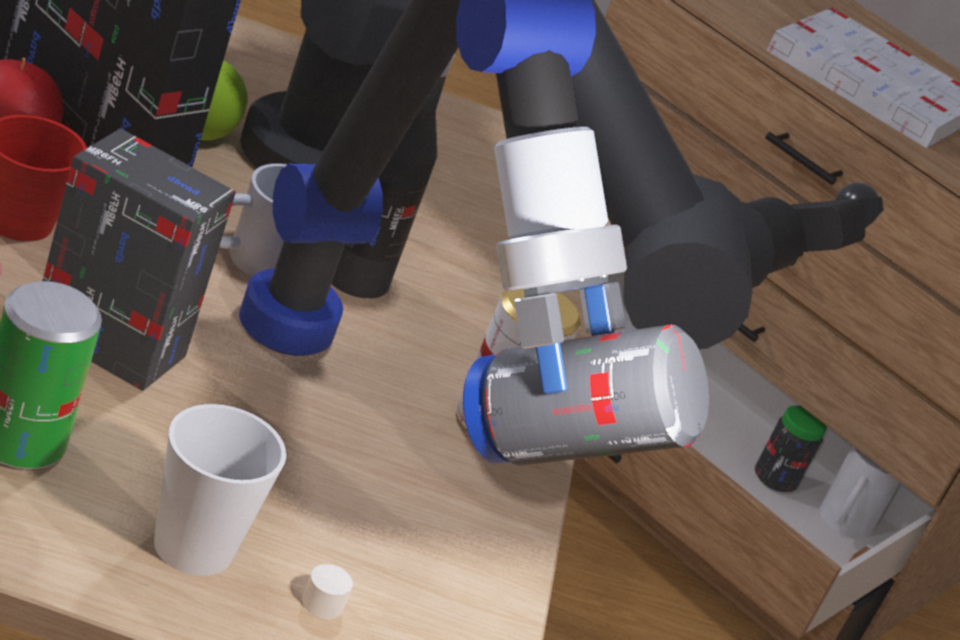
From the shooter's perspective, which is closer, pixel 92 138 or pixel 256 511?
pixel 256 511

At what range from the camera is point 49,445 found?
4.645 ft

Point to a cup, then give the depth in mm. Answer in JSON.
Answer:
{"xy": [208, 502], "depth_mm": 1346}

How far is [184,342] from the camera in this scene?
1.57 m

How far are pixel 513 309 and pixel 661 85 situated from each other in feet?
3.74

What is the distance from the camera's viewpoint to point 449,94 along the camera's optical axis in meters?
2.09

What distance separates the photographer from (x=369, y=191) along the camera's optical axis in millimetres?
1571

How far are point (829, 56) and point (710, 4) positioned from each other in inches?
7.21

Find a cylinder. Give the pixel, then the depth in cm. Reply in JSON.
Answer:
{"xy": [327, 591], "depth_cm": 138.9}

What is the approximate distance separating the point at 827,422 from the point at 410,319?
1012 mm

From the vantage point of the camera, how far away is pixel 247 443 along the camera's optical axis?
1.40 metres

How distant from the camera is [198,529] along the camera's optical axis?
1364mm

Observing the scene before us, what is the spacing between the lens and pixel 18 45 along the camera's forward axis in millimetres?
1808

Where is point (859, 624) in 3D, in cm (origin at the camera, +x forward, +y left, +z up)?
(262.8, -49.1, -39.4)

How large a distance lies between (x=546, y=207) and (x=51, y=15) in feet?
2.23

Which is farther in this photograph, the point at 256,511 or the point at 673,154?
the point at 673,154

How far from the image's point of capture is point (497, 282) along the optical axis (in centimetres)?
182.8

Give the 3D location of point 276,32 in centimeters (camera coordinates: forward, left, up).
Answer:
(208.0, 20.8, 29.5)

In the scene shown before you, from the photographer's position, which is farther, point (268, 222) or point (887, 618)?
point (887, 618)
